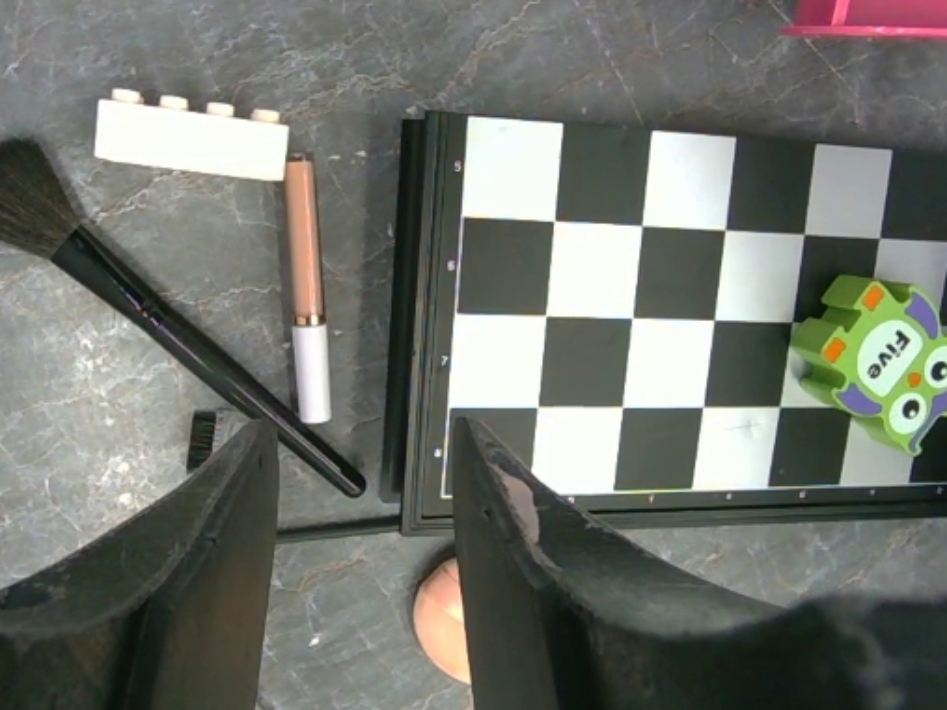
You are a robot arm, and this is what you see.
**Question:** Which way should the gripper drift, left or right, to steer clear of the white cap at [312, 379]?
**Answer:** right

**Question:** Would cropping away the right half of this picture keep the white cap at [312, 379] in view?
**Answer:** yes

